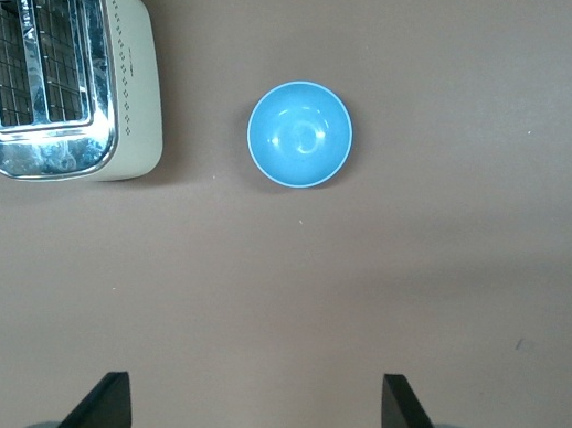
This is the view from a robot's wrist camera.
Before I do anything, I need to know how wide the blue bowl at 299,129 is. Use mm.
Maybe 137 millimeters.

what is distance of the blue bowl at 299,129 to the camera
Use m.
I'd estimate 0.589 meters.

